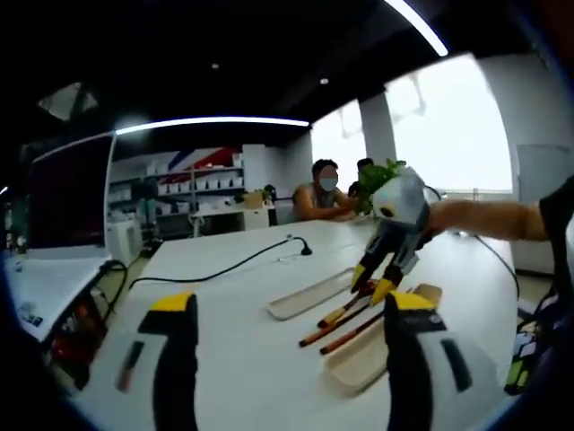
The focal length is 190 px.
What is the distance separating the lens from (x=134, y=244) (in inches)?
98.05

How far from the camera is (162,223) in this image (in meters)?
3.955

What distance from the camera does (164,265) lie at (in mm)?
506

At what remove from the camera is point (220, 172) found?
472.2cm

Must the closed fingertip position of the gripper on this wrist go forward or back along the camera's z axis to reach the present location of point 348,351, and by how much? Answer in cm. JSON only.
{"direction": "forward", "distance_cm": 4.5}

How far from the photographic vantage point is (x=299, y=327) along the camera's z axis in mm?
244

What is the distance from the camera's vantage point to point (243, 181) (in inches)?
197.56

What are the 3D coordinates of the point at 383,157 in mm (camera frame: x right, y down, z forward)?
(1447, -874, 2662)

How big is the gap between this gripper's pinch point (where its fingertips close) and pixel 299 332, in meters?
0.162

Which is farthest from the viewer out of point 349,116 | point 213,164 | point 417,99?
point 213,164

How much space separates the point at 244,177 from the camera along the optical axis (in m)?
5.032

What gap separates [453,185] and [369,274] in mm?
2436

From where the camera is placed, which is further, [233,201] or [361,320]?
[233,201]

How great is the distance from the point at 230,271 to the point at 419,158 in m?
2.700

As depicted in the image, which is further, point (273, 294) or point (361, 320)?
point (273, 294)

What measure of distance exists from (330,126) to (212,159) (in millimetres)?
3206

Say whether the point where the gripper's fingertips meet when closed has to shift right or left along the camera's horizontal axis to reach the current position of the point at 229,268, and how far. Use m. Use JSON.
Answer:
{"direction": "left", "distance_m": 0.162}

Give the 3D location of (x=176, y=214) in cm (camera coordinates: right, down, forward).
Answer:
(-296.0, 4.5, 411.3)

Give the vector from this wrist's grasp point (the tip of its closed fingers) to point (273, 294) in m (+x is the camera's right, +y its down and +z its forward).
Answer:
(-0.035, 0.115, 0.226)

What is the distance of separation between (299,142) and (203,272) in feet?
15.924

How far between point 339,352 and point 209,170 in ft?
16.760

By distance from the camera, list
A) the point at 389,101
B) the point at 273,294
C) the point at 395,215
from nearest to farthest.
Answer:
1. the point at 395,215
2. the point at 273,294
3. the point at 389,101

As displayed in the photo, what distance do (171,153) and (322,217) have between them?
187.95 inches

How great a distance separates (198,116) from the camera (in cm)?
293.6

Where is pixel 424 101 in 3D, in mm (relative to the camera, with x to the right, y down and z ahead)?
(1835, -1547, 1778)

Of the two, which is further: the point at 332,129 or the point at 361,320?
the point at 332,129

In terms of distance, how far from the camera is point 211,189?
4.583 meters
